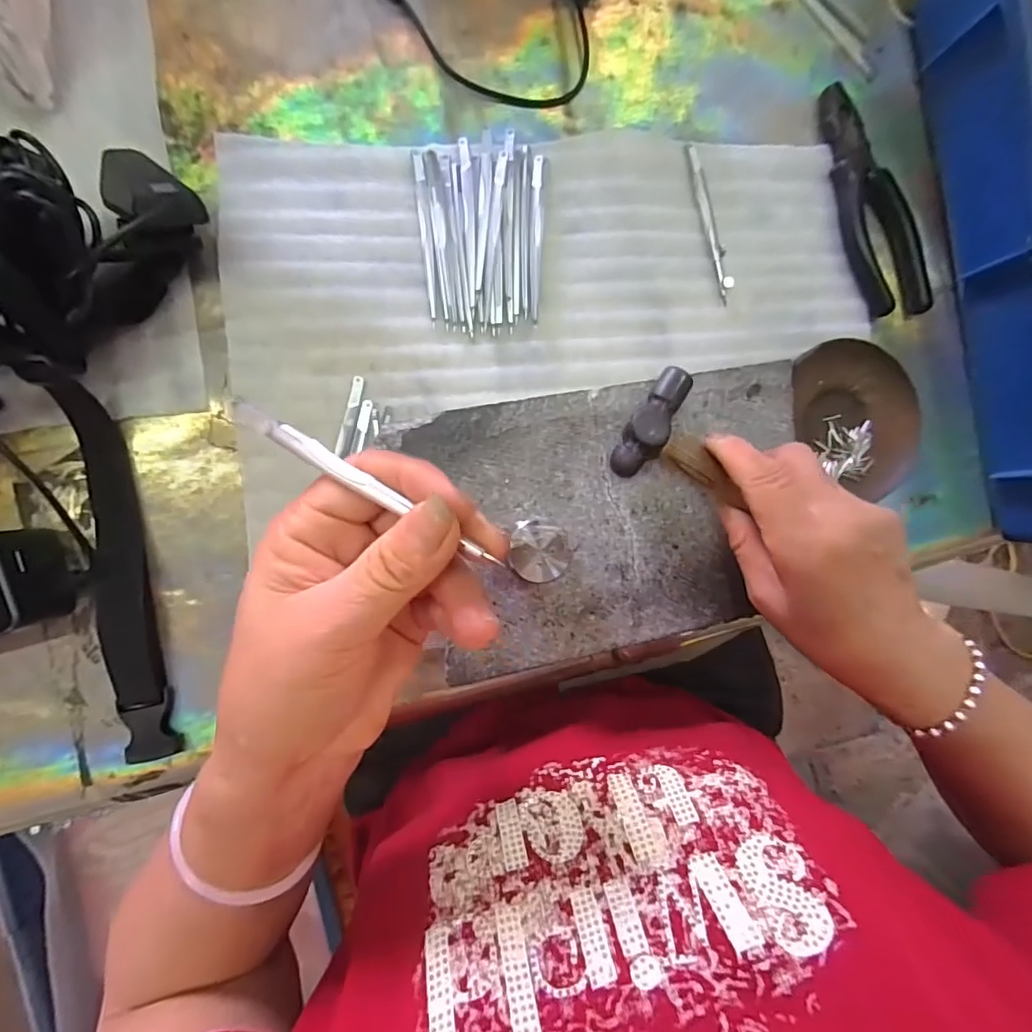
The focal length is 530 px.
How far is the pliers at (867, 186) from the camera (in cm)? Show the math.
Edges: (836, 81), (904, 315)
Real size parallel to the image plane ≈ 17.4 cm
Apparent size = √((904 - 836)² + (315 - 81)²) = 244 px
Depth = focal length × real size / apparent size = 530 × 17.4 / 244 = 37.8 cm
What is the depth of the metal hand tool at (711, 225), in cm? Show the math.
Edges: (685, 144), (727, 302)
Real size parallel to the image plane ≈ 11.2 cm
Apparent size = √((727 - 685)² + (302 - 144)²) = 163 px
Depth = focal length × real size / apparent size = 530 × 11.2 / 163 = 36.4 cm
